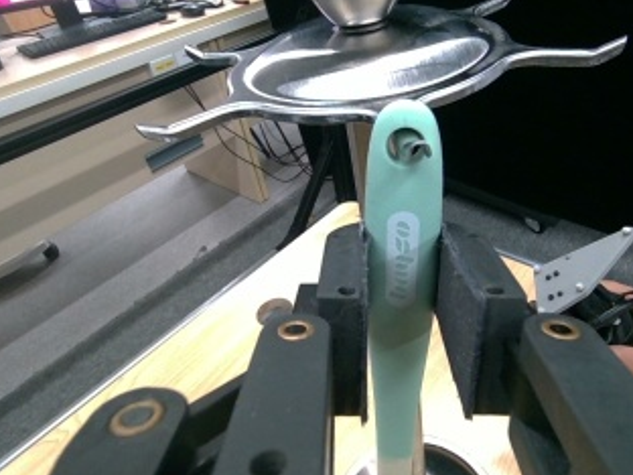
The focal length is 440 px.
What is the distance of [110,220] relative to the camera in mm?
2071

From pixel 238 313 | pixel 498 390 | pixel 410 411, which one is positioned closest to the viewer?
pixel 498 390

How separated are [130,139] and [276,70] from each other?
1.507 meters

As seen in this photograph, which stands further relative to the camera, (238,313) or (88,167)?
(88,167)

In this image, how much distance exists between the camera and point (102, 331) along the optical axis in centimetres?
152.5

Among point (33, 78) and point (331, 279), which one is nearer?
point (331, 279)

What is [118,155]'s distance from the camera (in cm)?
147.8

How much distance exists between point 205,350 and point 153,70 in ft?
3.757

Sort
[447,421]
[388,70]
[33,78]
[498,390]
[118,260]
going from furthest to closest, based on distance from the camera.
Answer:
[118,260], [33,78], [447,421], [388,70], [498,390]

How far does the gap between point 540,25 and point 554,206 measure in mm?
609

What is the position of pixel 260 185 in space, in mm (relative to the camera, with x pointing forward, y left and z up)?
(1930, 234, 223)

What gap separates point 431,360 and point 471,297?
44.6 cm

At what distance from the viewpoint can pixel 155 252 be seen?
182.2 centimetres

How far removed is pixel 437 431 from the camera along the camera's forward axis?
0.427 m

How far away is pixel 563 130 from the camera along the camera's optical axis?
4.249ft

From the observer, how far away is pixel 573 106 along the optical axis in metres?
1.230

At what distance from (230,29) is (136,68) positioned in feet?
1.152

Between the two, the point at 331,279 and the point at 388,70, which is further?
the point at 388,70

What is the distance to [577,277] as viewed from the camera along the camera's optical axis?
325 millimetres

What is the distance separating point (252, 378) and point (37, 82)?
146.1 centimetres

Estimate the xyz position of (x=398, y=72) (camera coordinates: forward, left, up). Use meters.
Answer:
(0.116, -0.022, 0.044)

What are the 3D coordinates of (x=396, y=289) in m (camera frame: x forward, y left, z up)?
(0.112, -0.021, -0.013)

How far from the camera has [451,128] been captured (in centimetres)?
157.7
